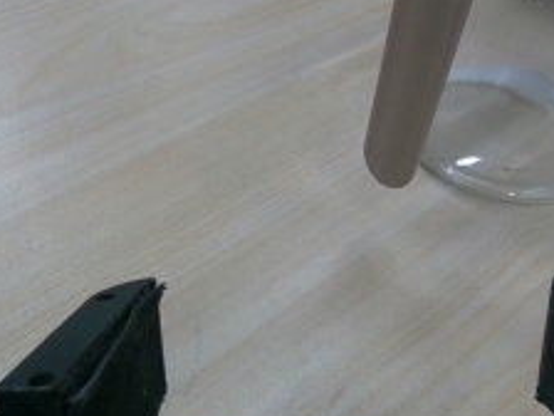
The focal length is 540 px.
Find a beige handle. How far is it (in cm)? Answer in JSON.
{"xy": [441, 23], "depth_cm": 11.6}
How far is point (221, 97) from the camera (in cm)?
20.7
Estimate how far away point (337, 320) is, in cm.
15.3
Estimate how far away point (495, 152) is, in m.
0.191
